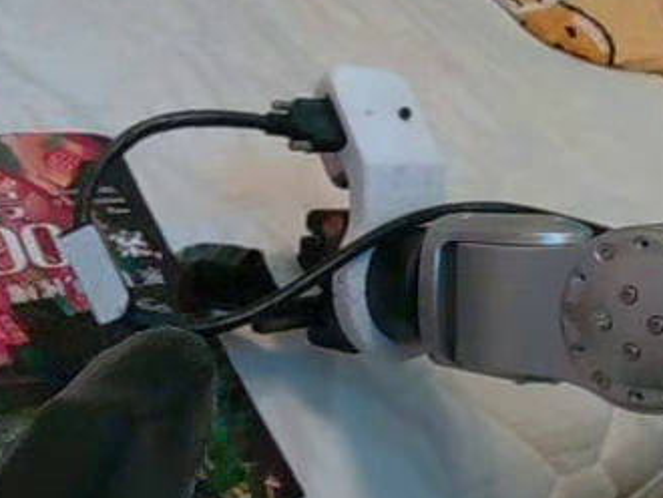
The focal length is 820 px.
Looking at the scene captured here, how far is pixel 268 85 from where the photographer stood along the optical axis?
1.638 ft

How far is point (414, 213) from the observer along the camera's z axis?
30.7 centimetres

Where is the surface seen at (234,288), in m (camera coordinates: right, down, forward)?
(-0.039, 0.016, 0.339)

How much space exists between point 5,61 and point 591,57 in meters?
0.497

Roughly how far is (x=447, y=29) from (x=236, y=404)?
43.0cm

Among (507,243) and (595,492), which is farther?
(595,492)

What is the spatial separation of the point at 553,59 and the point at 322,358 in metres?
0.442

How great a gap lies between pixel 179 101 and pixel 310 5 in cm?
17.6

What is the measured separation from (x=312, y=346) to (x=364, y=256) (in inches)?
2.54

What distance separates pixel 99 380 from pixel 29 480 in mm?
17

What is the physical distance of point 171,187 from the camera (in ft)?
1.298

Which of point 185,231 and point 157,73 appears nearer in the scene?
point 185,231

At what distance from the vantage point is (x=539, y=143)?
0.582m

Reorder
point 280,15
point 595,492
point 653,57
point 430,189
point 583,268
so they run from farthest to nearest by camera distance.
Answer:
point 653,57
point 280,15
point 595,492
point 430,189
point 583,268

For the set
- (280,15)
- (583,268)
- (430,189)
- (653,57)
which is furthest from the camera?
(653,57)

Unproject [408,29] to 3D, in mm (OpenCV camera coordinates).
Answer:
(59, -166, 627)

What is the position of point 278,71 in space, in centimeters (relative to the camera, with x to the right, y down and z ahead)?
(-3.2, -10.9, 51.5)

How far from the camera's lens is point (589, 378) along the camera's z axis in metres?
0.251

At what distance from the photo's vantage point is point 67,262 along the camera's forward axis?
0.328 m

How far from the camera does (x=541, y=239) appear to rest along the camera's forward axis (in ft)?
0.868

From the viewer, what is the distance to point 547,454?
1.289 feet

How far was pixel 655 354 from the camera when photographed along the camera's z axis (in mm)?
231

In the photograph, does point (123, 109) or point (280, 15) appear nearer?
point (123, 109)
